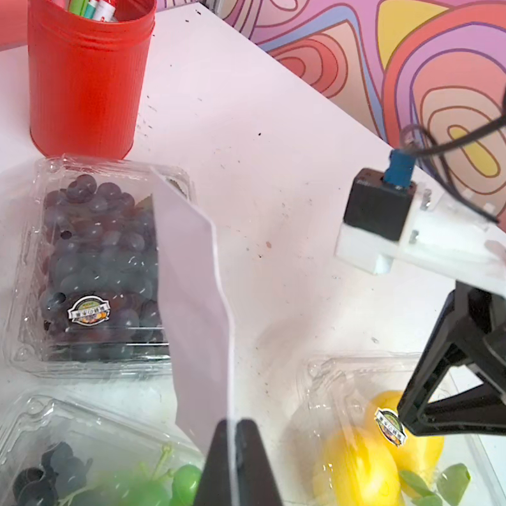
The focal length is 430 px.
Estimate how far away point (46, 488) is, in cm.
24.5
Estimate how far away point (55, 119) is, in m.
0.407
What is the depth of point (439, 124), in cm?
66.9
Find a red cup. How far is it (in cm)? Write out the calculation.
Location: (84, 55)
Opposite edges: (28, 54), (146, 58)
Apparent span = √((146 − 28)² + (58 − 54)²) = 118 px
Physical span ≈ 10.2 cm
Depth = focal length × physical span / apparent span = 430 × 10.2 / 118 = 37.2 cm
